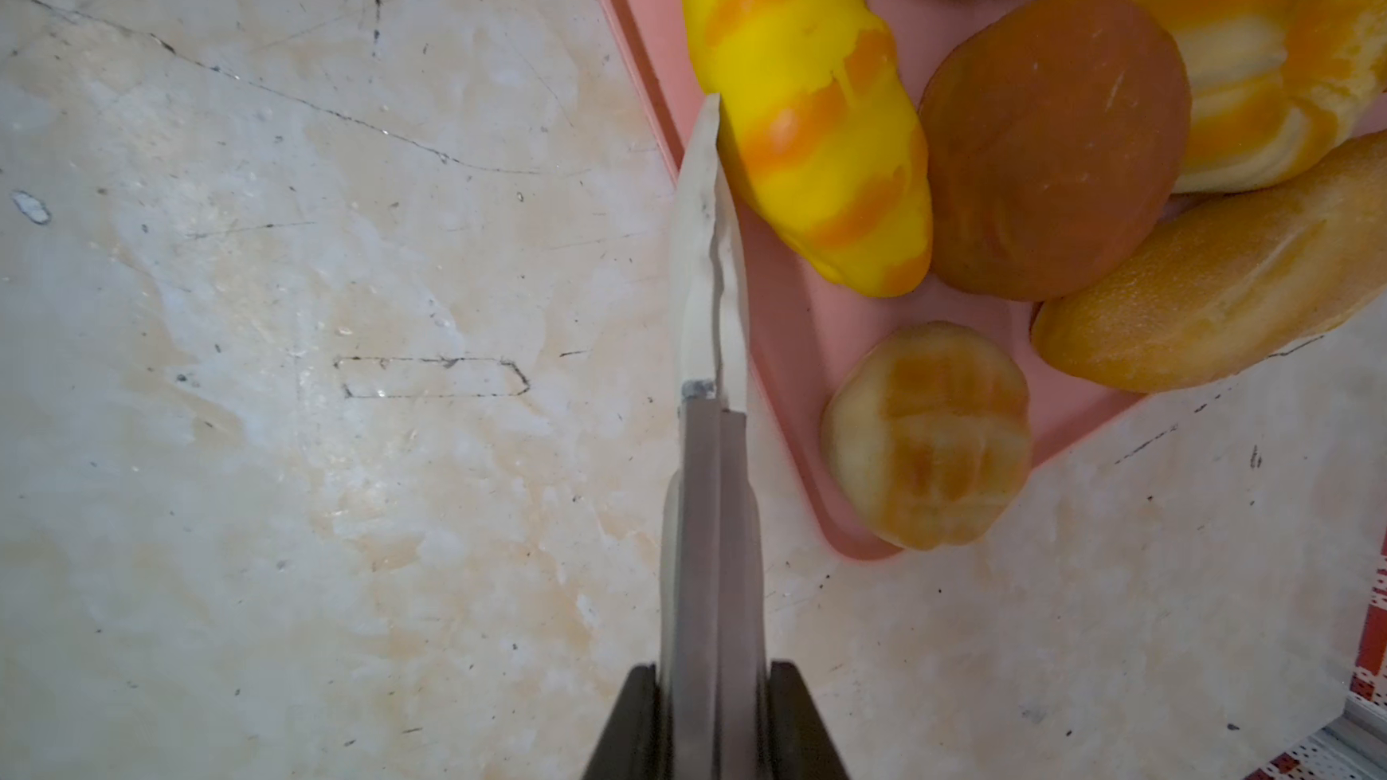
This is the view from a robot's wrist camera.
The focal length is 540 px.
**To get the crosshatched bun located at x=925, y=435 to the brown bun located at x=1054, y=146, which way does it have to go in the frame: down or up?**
up

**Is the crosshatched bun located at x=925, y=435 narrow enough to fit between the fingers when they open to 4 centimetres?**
Nope.

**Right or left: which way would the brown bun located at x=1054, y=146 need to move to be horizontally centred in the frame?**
left

